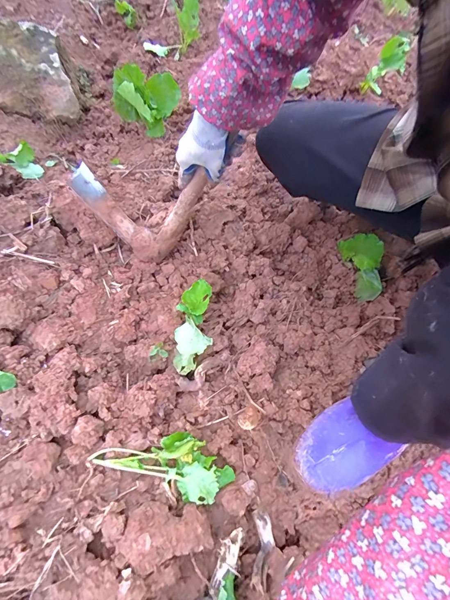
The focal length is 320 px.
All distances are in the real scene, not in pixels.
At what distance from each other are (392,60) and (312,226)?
21.88 inches

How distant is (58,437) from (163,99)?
2.515ft

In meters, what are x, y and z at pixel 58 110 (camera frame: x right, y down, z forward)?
(-0.420, -0.479, 0.808)

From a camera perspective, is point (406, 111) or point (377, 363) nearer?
point (377, 363)

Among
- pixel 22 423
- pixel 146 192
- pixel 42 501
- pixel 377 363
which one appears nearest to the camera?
pixel 377 363

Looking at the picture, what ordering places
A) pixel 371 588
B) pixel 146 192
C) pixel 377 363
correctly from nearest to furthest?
1. pixel 371 588
2. pixel 377 363
3. pixel 146 192

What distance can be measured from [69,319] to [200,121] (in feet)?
1.34

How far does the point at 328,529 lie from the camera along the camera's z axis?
441 mm

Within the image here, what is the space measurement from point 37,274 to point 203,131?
1.347 feet

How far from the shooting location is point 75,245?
2.147 ft

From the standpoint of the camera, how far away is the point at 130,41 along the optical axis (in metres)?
1.27

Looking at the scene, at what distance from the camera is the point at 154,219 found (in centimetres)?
67.2

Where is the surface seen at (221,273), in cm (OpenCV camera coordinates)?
(-0.6, -5.0, 62.0)

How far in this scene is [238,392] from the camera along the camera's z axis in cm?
50.1

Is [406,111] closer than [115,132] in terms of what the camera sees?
Yes

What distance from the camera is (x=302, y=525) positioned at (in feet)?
1.47

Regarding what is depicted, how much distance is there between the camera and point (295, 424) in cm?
47.8

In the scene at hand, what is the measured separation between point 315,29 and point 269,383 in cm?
44.6

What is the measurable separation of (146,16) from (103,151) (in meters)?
0.91

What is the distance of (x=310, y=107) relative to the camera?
497mm

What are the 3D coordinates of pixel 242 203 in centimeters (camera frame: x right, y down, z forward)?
(3.9, -21.8, 72.5)

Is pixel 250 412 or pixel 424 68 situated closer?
pixel 424 68

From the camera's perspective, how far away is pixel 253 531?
0.44m
